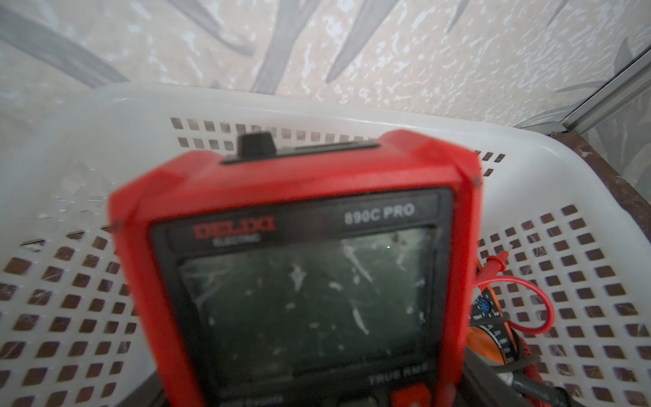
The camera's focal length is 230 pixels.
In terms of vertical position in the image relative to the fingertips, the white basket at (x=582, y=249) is further up.
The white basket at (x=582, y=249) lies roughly 187 millimetres from the fingertips.
